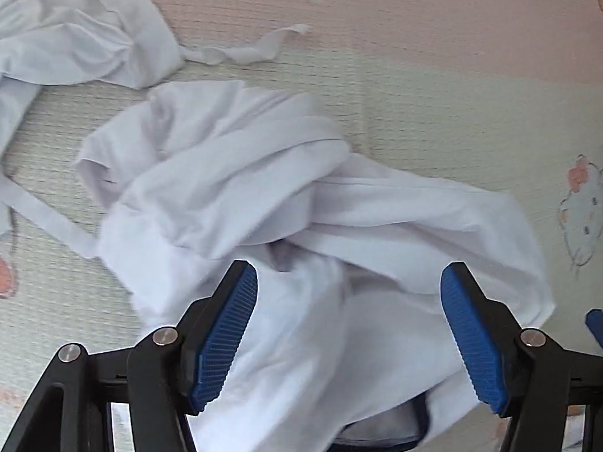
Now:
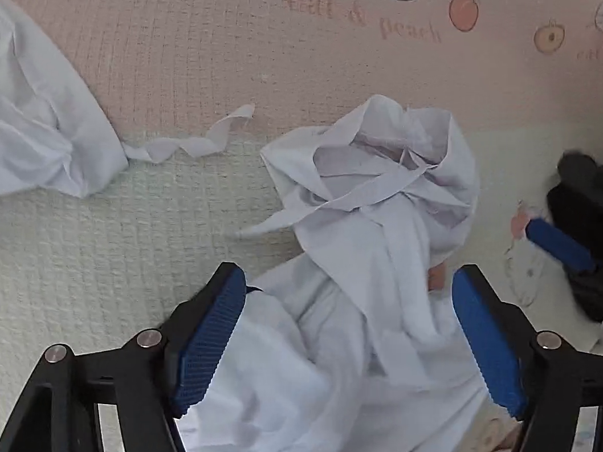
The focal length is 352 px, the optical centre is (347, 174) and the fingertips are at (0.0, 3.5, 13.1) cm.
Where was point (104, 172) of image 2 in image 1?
[160, 68]
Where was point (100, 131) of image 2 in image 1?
[160, 36]
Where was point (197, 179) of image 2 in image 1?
[248, 81]
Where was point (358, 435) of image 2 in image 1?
[361, 364]
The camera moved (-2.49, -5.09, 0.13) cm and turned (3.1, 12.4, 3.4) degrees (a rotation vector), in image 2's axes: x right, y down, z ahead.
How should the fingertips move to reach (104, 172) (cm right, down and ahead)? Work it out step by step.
Match in image 1: (160, 68)
Lens distortion: too large to triangulate
Estimated depth ≈ 17.6 cm
Right of the camera ≈ -14.7 cm
Down from the camera ≈ -0.1 cm
Offset = (right, down, depth) − fingertips = (-14.7, -0.1, 17.6) − (0.0, 3.5, 13.1) = (-14.7, -3.6, 4.5) cm
Between the fingers? no
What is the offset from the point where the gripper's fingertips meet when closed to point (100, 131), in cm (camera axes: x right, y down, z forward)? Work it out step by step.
Match in image 1: (160, 36)
Lens distortion: too large to triangulate
Estimated depth ≈ 17.8 cm
Right of the camera ≈ -15.3 cm
Down from the camera ≈ -2.7 cm
Offset = (right, down, depth) − fingertips = (-15.3, -2.7, 17.8) − (0.0, 3.5, 13.1) = (-15.3, -6.2, 4.7) cm
Between the fingers? no
